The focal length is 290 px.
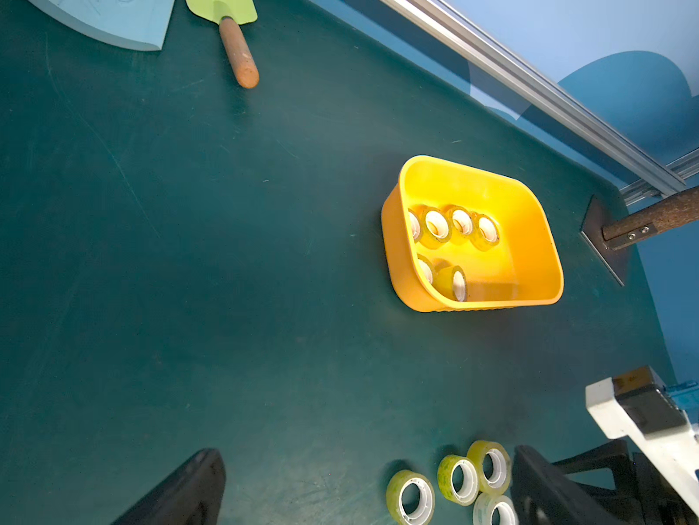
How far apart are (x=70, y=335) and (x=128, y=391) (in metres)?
0.05

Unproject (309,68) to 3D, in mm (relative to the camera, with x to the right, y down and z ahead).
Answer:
(-48, -225, 382)

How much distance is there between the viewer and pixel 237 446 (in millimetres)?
223

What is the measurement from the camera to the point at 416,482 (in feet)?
0.82

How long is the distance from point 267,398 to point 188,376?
0.06 metres

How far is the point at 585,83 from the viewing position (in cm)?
51.0

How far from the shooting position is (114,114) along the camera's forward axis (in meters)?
0.27

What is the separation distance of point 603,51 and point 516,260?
1.196ft

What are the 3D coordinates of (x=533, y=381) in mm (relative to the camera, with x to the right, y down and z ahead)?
(245, 148, 367)

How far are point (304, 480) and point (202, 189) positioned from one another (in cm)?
24.9

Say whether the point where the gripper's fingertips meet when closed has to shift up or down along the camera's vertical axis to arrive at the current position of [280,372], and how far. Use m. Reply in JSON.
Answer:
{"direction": "down", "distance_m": 0.033}

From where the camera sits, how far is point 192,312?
24.2 cm

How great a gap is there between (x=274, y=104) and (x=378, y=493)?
0.38m

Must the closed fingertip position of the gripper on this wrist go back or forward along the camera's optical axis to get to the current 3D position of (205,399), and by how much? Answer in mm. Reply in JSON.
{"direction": "forward", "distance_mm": 134}

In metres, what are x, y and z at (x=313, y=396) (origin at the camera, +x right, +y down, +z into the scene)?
(-0.031, 0.111, 0.256)

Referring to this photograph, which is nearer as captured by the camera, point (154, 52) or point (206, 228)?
point (206, 228)

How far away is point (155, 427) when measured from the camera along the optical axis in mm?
209

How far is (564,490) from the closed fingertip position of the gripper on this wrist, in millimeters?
54

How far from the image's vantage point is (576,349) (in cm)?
42.4

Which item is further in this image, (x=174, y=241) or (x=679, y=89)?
(x=679, y=89)

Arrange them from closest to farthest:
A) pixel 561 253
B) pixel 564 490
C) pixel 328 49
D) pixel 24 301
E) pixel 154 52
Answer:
pixel 564 490 → pixel 24 301 → pixel 154 52 → pixel 328 49 → pixel 561 253

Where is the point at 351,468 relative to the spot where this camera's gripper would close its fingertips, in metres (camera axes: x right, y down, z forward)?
(-0.004, 0.112, 0.155)

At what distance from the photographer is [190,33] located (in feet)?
1.07

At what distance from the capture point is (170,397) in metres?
0.22

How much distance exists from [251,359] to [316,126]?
0.829ft

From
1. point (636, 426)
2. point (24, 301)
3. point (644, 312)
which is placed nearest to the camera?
point (636, 426)

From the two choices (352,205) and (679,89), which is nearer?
(352,205)
